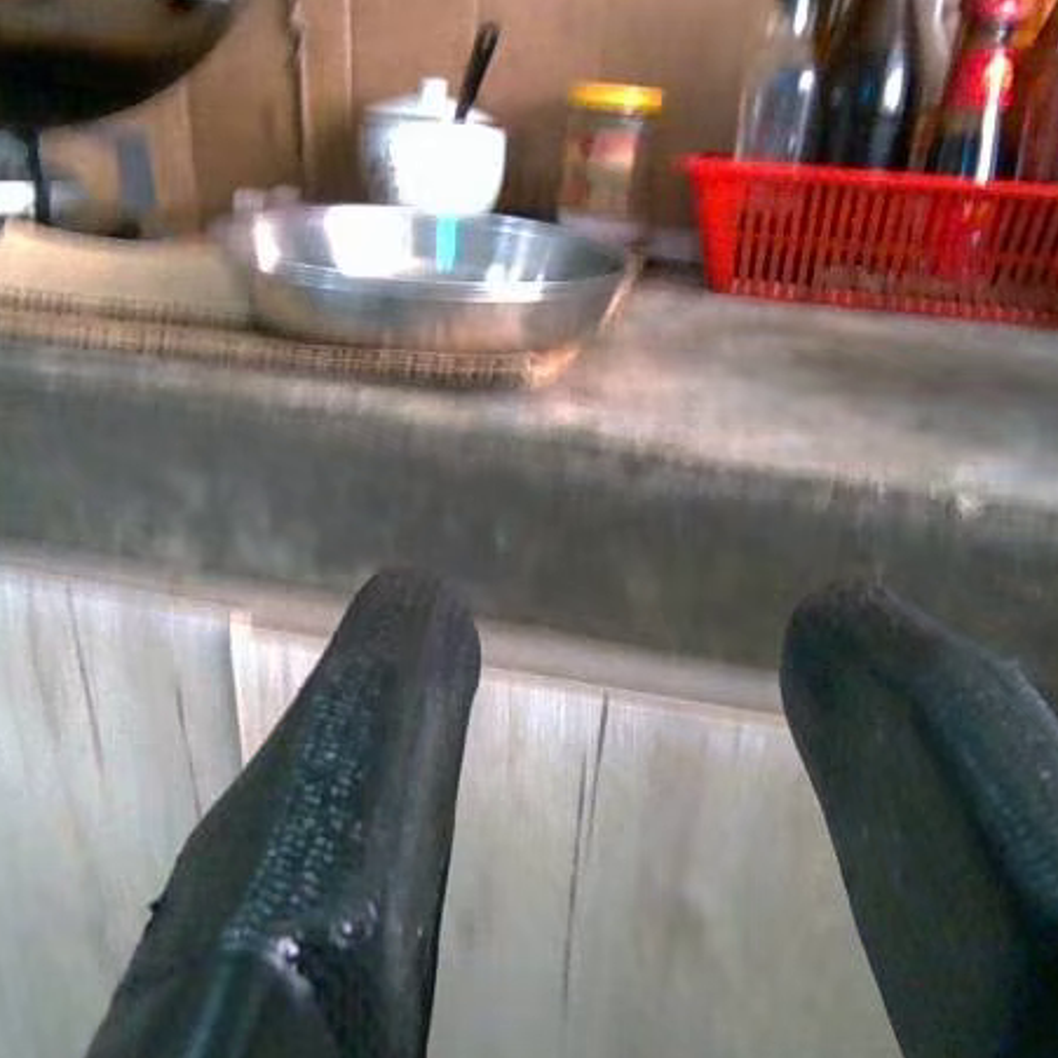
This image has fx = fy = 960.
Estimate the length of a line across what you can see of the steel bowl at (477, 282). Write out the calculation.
Actual size ≈ 15.0 cm
Opposite edges: (240, 267), (614, 292)
Apparent size = √((614 - 240)² + (292 - 267)²) = 375 px
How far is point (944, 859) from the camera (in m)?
0.067
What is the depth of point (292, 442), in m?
0.345
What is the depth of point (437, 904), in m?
0.073
